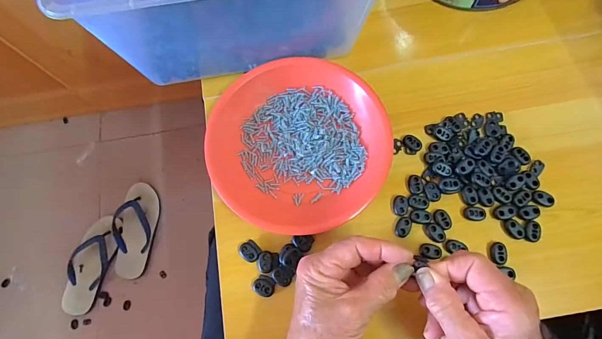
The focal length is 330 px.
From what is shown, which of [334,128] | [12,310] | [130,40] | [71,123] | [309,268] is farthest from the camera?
[71,123]

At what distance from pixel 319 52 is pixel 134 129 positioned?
73.1cm

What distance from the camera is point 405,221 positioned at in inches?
13.62

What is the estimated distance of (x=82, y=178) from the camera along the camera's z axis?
2.898 ft

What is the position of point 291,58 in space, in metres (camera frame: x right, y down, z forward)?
(-0.012, -0.129, 0.381)

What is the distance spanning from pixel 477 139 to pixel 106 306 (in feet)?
2.85

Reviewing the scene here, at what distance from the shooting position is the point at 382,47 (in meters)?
0.49

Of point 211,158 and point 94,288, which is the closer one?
point 211,158

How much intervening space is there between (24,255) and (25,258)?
1.0 centimetres

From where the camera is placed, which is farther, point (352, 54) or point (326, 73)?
point (352, 54)

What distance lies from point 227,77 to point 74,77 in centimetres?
55.4

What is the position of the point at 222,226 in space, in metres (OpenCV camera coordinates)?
(-0.084, 0.061, 0.350)

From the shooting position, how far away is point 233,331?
0.33m

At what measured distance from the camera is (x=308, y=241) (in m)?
0.34

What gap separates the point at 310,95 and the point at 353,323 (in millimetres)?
248

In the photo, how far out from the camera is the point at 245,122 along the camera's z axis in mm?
380

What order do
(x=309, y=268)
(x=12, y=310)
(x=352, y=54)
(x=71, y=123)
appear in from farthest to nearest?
(x=71, y=123)
(x=12, y=310)
(x=352, y=54)
(x=309, y=268)

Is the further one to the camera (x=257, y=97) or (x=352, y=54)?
(x=352, y=54)

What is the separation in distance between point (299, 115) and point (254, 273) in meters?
0.18

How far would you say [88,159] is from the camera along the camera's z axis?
0.89 m

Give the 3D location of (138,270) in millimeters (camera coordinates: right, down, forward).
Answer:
(-401, 249, 809)

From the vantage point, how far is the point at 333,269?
0.26 m

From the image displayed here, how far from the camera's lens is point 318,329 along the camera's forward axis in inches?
9.79
